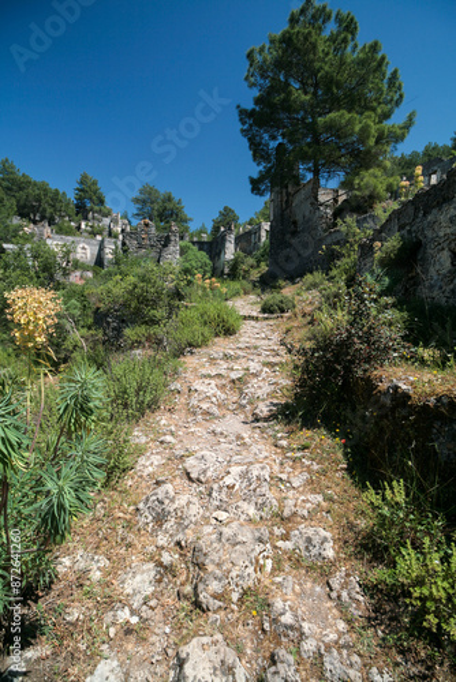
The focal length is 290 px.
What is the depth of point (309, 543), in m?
2.212
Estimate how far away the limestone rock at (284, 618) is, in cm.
177.7
